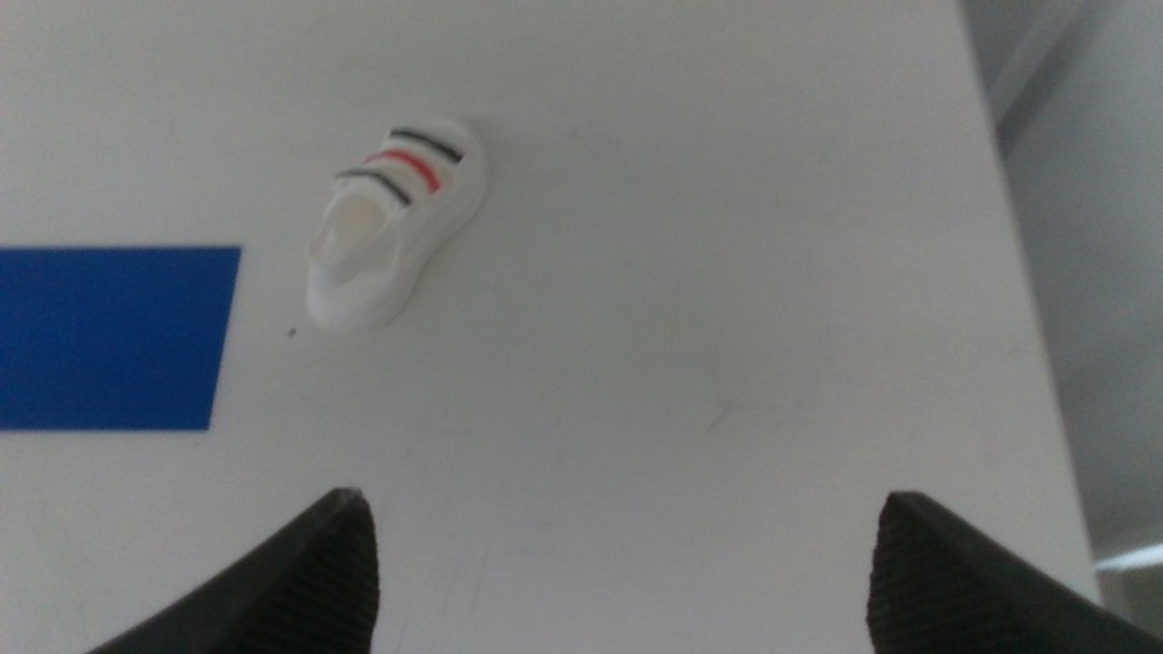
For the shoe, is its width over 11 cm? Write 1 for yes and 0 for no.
0
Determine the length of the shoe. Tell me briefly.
Probably 14.0 cm.
